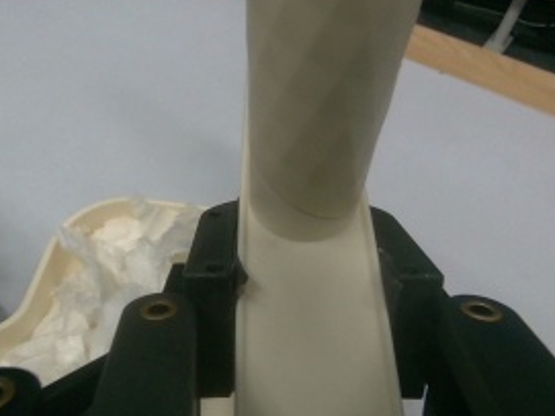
Say which is nearer to the lens: the spot at pixel (513, 392) or the brush at (318, 310).
The spot at pixel (513, 392)
In this photo, does the spot at pixel (103, 271) lie less than 10 in from the point the shot was taken from? Return a boolean.
True
Kindly provide the distance between the spot at pixel (39, 212) and the brush at (318, 310). I need it in inches.
Approximately 8.2 in
What distance separates the spot at pixel (93, 228) from the camera? I need it in inches.
Approximately 8.0 in
The spot at pixel (39, 212) — depth? I need it in inches.
Approximately 9.2 in
Estimate the camera's range to the spot at pixel (76, 312). I need it in inches.
Approximately 7.0 in
